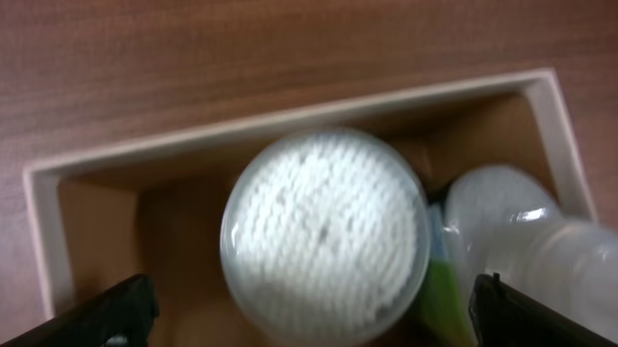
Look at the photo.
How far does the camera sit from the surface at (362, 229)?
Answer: 124 millimeters or so.
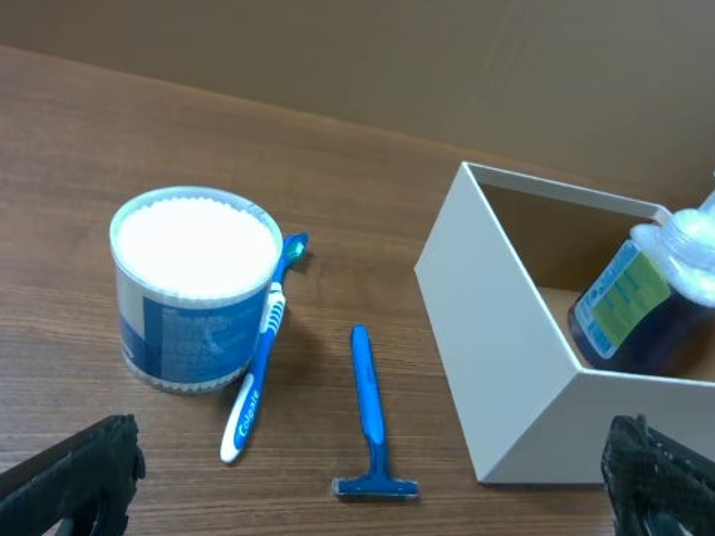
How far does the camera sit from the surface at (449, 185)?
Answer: 536 millimeters or so.
